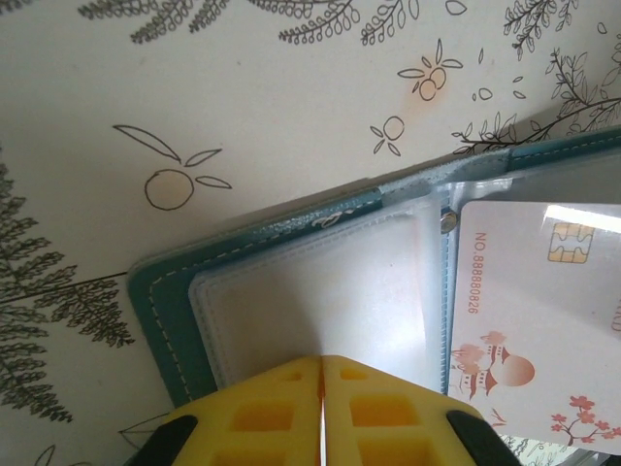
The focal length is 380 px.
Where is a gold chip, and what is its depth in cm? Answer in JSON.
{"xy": [572, 244], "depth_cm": 9.5}
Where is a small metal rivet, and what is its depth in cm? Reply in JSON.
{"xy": [445, 221], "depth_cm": 10.3}
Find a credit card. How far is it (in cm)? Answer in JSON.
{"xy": [543, 321], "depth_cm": 10.6}
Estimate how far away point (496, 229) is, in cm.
10.0
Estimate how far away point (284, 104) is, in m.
0.075
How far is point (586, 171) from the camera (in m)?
0.106
